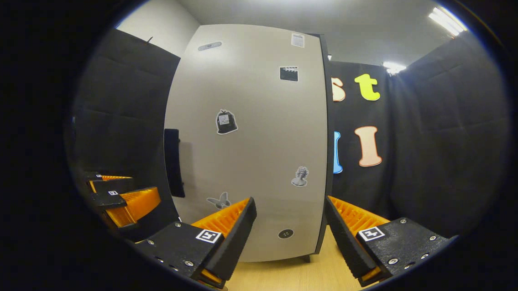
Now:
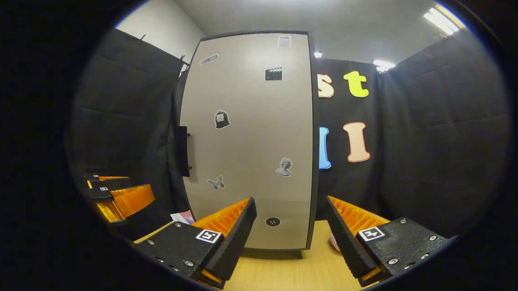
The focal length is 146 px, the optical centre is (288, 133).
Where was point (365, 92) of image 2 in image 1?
[377, 95]
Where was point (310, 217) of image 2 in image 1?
[321, 223]
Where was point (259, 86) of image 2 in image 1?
[272, 86]
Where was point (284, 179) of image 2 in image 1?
[299, 187]
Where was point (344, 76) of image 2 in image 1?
[355, 79]
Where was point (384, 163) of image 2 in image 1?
[395, 167]
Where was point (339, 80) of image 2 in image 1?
[350, 83]
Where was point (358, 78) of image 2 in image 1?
[369, 81]
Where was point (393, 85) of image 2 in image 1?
[404, 88]
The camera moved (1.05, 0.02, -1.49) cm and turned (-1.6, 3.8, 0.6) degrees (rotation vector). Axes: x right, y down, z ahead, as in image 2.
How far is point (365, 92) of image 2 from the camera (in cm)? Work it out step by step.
In image 1: (377, 95)
Lens distortion: too large to triangulate
Depth ≈ 98.9 cm
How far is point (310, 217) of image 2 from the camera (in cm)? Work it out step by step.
In image 1: (321, 223)
Lens distortion: too large to triangulate
Depth ≈ 33.5 cm
